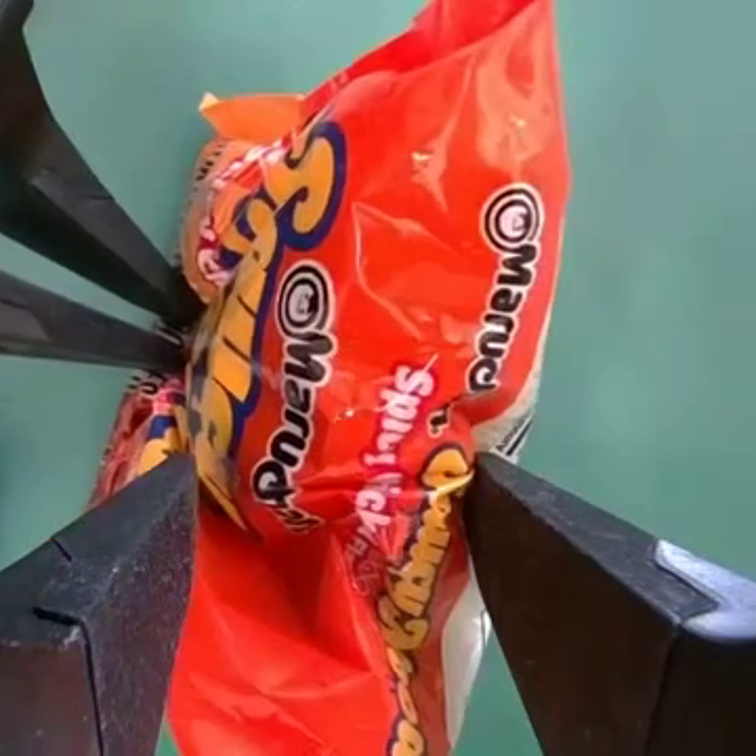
Question: How big is the sideways gap from the hand to the red-orange Maruchan noodle packet at pixel (391, 316), and which way?
Answer: Right: 0.005 meters.

Question: Where does the red-orange Maruchan noodle packet at pixel (391, 316) lie vertically with respect to the gripper's line of approach, according to the wrist camera?
Answer: Up: 0.030 meters.

Question: Looking at this photo, what's the depth of the red-orange Maruchan noodle packet at pixel (391, 316)?
Answer: 0.099 meters.

